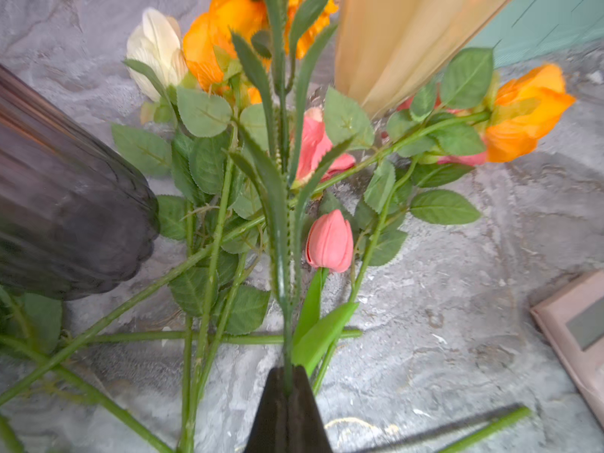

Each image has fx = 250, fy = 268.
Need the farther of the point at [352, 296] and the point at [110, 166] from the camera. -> the point at [352, 296]
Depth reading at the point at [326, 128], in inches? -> ~7.4 inches
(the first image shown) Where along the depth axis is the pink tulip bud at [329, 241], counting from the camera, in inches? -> ~7.3 inches
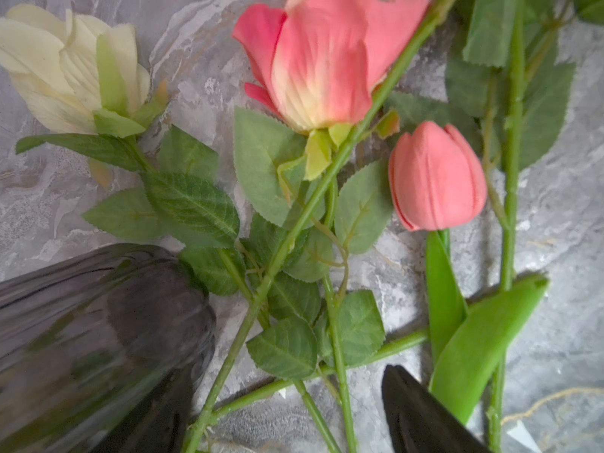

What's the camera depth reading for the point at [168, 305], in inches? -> ~4.7 inches
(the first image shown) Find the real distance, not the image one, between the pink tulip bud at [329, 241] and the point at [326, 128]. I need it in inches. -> ~3.0 inches
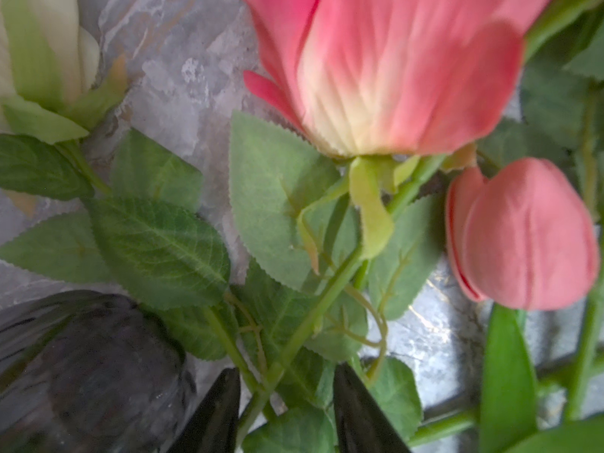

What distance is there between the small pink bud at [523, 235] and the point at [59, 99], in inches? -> ~6.4 inches
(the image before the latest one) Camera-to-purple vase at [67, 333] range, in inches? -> ~3.3 inches
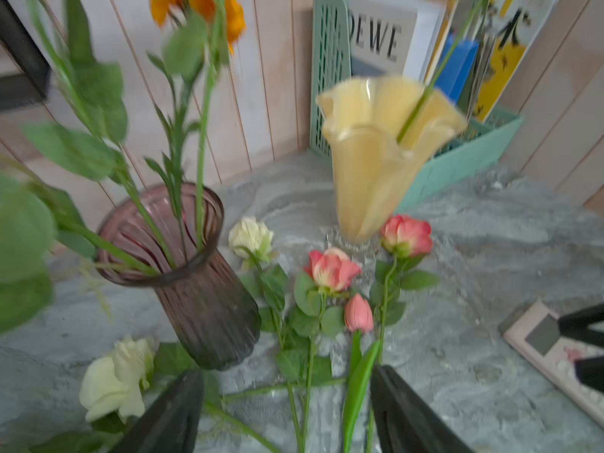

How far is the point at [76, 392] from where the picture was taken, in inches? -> ~11.7 inches
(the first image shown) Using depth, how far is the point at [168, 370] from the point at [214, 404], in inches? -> ~1.6 inches
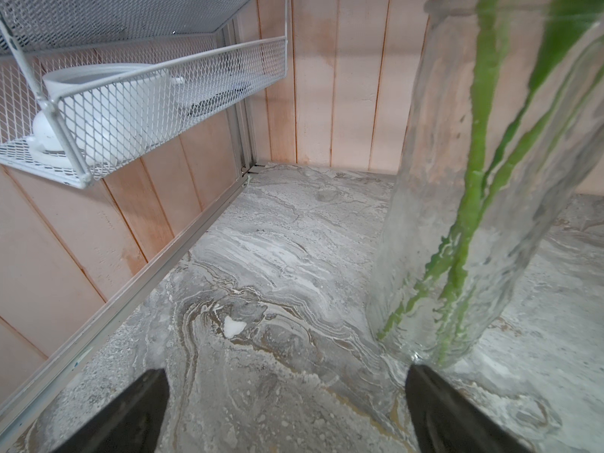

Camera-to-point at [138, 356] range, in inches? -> ~7.8 inches
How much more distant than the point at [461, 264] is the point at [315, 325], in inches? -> ~3.5 inches
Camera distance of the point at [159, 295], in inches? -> ~9.7 inches
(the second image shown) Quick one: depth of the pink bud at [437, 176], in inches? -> ~4.1 inches
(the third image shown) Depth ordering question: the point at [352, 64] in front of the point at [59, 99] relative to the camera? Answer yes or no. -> yes
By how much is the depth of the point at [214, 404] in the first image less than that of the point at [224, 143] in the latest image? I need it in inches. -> 10.7 inches
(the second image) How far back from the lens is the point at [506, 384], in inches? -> ~5.4 inches
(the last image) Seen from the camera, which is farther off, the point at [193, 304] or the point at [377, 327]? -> the point at [193, 304]
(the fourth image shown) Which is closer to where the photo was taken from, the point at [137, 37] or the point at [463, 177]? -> the point at [137, 37]
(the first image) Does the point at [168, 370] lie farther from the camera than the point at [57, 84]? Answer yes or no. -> no
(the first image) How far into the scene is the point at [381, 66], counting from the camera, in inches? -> ~6.0 inches
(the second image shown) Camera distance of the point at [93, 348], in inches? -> ~3.4 inches
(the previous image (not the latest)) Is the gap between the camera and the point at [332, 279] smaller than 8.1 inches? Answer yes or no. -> no
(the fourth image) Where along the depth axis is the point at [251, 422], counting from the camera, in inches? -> ~11.2 inches
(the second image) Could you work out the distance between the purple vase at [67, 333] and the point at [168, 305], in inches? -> ~1.6 inches
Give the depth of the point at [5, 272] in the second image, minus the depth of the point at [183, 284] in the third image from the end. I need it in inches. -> 3.6 inches
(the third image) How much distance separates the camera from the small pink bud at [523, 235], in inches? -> ~2.9 inches
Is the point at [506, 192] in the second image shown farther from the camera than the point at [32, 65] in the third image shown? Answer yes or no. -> yes
